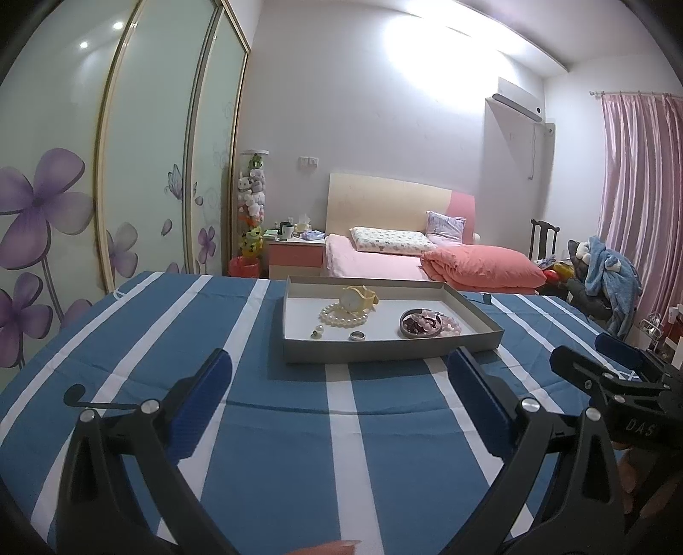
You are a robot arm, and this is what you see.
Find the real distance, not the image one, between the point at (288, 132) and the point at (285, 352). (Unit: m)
~2.252 m

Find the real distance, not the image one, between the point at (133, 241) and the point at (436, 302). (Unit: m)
~1.163 m

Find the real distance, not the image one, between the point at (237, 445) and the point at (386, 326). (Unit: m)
~0.282 m

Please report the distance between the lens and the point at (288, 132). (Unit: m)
~2.026 m

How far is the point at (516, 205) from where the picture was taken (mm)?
~2462 mm

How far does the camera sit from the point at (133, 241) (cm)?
~86.1 cm

